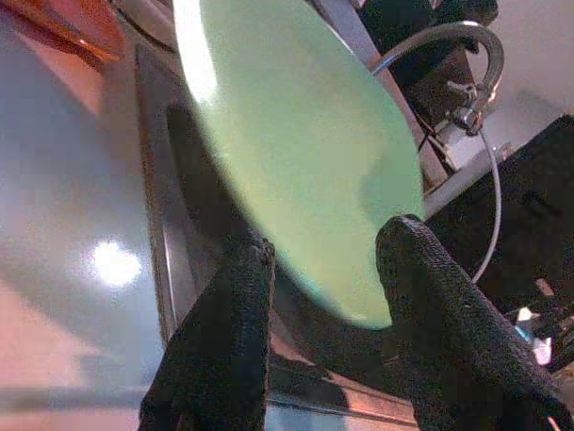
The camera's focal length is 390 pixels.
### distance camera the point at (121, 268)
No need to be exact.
~17 cm.

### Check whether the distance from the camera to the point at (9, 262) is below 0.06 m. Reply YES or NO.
NO.

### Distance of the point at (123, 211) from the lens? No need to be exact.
~20 cm.

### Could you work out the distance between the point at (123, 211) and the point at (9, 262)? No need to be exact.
~8 cm.

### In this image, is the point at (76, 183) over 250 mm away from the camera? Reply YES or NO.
NO.

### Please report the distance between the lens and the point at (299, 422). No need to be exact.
~21 cm.

